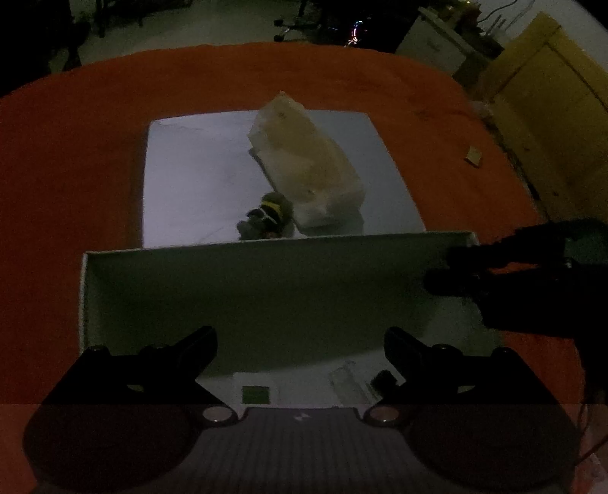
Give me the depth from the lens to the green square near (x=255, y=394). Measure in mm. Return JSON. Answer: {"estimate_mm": 257}
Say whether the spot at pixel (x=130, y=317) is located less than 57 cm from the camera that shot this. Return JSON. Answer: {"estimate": true}
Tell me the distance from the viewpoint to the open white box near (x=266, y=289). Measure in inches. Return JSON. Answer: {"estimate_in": 11.1}
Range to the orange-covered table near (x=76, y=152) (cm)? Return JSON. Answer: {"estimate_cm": 30.2}
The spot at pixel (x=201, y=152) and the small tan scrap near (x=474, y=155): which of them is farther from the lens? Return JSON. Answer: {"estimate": "small tan scrap near (x=474, y=155)"}
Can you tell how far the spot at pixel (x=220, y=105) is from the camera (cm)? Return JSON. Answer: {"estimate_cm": 39.4}
